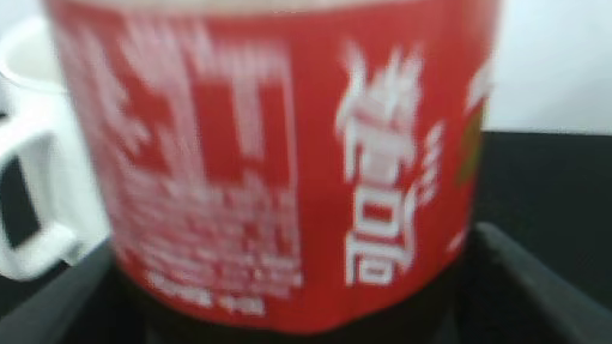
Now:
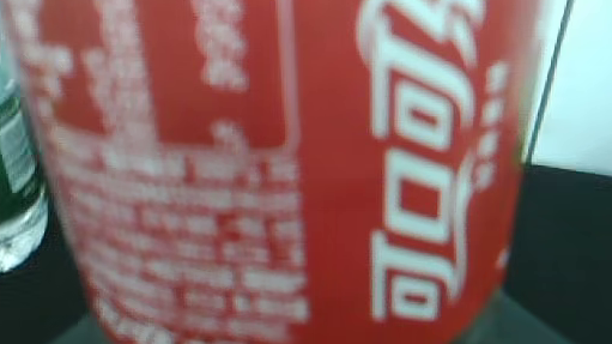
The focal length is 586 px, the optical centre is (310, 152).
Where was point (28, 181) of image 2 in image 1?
out of view
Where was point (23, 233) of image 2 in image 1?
out of view
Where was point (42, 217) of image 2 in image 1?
out of view
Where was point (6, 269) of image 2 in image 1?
out of view
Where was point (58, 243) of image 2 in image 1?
out of view
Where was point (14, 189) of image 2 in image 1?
out of view
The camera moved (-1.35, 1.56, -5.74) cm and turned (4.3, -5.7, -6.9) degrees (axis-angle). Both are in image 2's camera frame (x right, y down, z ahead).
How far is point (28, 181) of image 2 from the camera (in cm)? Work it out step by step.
Match in image 1: out of view, so can't triangulate
Estimated depth ~ 26.7 cm
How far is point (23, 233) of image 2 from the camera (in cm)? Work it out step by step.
Match in image 1: out of view, so can't triangulate
Estimated depth ~ 26.6 cm
